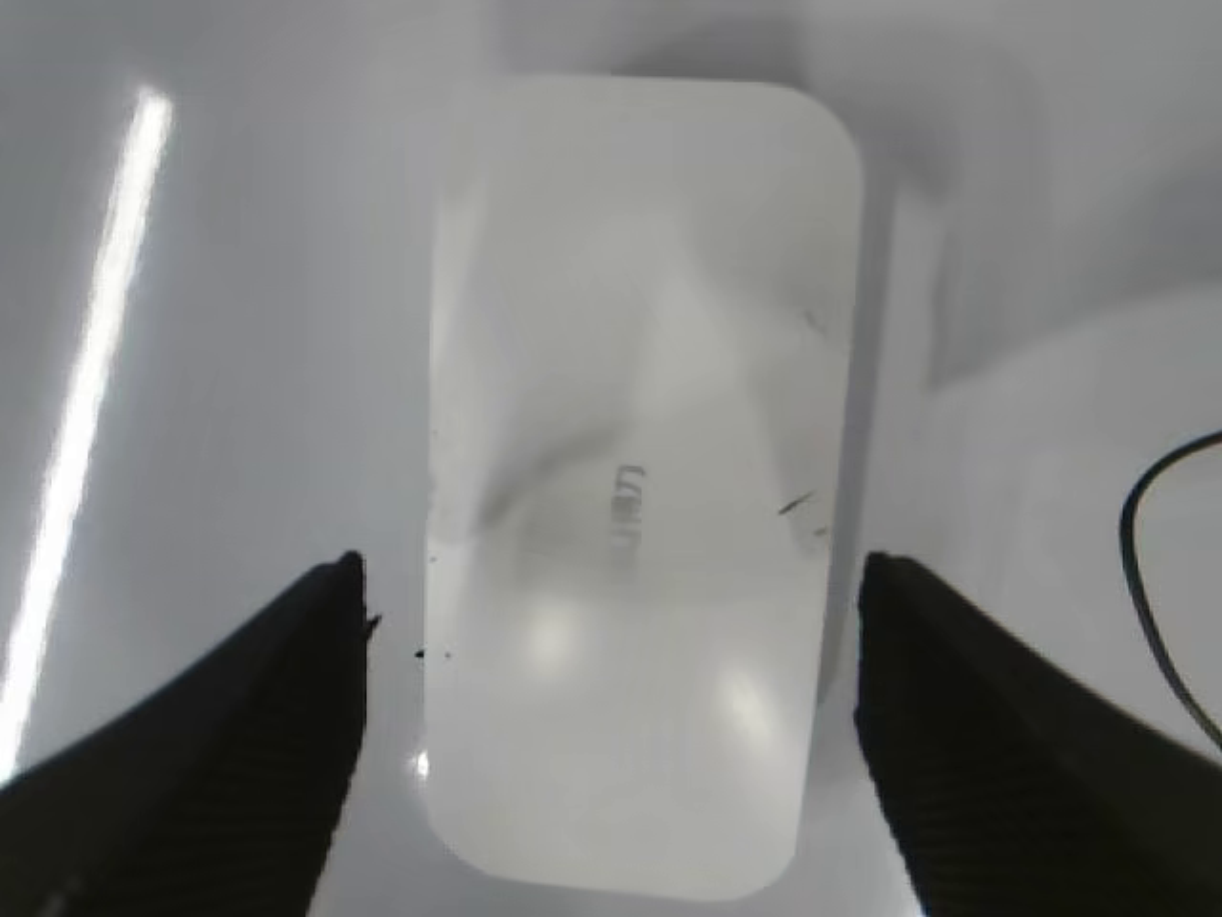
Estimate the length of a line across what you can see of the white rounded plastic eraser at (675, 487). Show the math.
Physical size: about 5.9 cm
Opposite edges: (432, 466), (833, 501)
Size in the image = sqrt((833 - 432)^2 + (501 - 466)^2) = 403 px
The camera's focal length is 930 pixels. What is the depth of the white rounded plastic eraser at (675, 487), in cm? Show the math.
Depth = focal length * physical size / size in the image = 930 * 5.9 / 403 = 13.6 cm
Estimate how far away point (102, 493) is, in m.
0.189
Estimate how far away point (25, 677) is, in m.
0.202
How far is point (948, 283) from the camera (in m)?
0.162
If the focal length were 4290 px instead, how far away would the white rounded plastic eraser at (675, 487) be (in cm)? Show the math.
Depth = focal length * physical size / size in the image = 4290 * 5.9 / 403 = 62.8 cm
